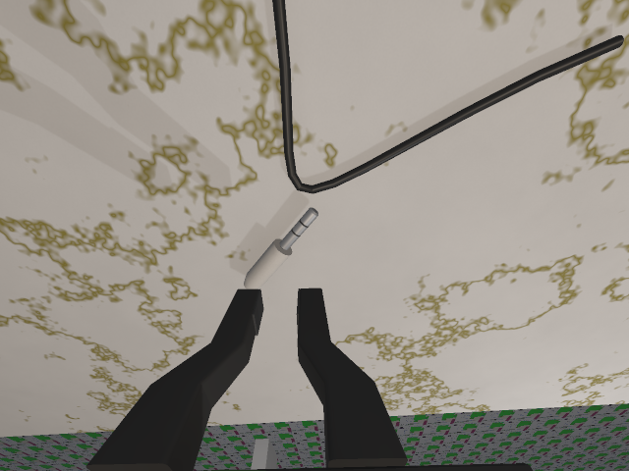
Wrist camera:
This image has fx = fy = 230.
**Question:** Of the two, the plug at (277, 252) and the spot at (296, 391), which is closest to the camera? Answer in a sentence.
**Answer:** Comparing the plug at (277, 252) with the spot at (296, 391), the nearer to the camera is the plug at (277, 252).

**Question:** Of the two, the spot at (561, 54) and the spot at (275, 328), which is closest to the camera? Answer in a sentence.
**Answer:** Comparing the spot at (561, 54) with the spot at (275, 328), the nearer to the camera is the spot at (561, 54).

**Question:** Of the two, the spot at (414, 392) and the spot at (587, 15), which is closest to the camera? Answer in a sentence.
**Answer:** Comparing the spot at (414, 392) with the spot at (587, 15), the nearer to the camera is the spot at (587, 15).

**Question:** Of the two, the spot at (430, 201) and the spot at (387, 342), which is closest to the camera? Answer in a sentence.
**Answer:** Comparing the spot at (430, 201) with the spot at (387, 342), the nearer to the camera is the spot at (430, 201).

**Question:** Compute the norm of the vector from the plug at (277, 252) to the spot at (587, 15). Answer in a sentence.
**Answer:** A straight line from the plug at (277, 252) to the spot at (587, 15) would be 164 mm long.

